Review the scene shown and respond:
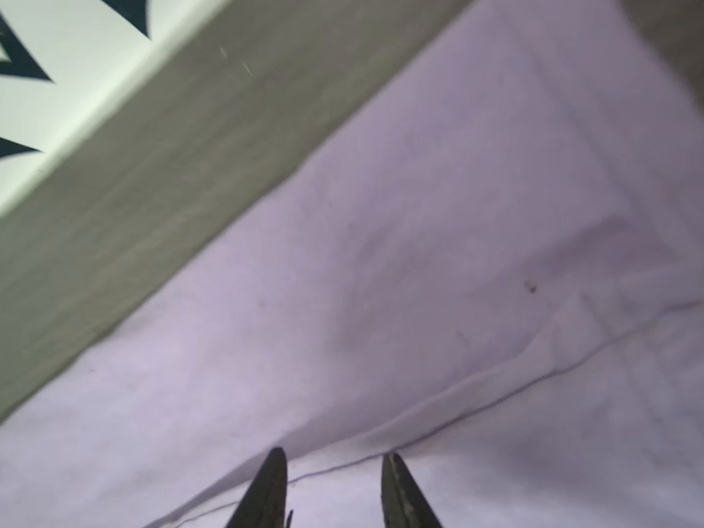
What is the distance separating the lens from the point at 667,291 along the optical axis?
93 millimetres

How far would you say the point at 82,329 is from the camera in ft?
0.60

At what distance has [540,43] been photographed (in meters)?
0.11

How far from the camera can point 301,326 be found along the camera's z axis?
13.2cm

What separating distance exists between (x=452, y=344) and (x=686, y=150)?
7.8 cm

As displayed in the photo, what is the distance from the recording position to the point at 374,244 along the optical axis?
4.85 inches

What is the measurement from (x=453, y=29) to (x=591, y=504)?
0.472 ft

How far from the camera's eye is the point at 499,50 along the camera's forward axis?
4.41 inches

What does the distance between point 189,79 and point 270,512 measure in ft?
0.59

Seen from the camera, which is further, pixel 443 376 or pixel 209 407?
pixel 209 407

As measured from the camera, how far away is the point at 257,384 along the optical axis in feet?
0.45

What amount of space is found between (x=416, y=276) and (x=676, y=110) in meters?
0.08

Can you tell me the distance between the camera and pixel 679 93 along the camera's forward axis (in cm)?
9.5

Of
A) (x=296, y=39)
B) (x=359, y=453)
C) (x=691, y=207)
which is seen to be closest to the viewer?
(x=691, y=207)

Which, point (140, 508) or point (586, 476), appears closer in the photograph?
point (586, 476)

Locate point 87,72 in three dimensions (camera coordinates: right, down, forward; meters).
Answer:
(-0.149, -0.101, 0.184)

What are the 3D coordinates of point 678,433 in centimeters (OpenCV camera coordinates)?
(8.5, 4.2, 9.0)

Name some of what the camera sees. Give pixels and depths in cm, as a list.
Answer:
- tee (444, 288): 11.3 cm
